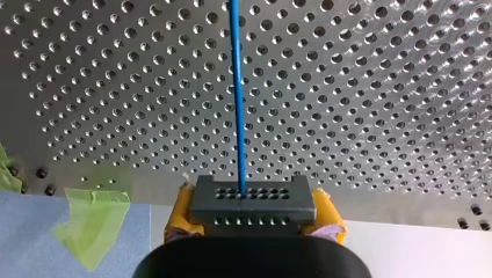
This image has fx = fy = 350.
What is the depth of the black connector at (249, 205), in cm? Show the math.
True size: about 4.2 cm
Edge pixels: (189, 205), (313, 205)
Size in pixels = 313 - 189 = 124 px
Depth = focal length * true size / size in pixels = 350 * 4.2 / 124 = 11.9 cm
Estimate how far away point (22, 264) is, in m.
0.569
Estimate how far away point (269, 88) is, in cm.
30.1
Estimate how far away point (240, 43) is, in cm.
27.1
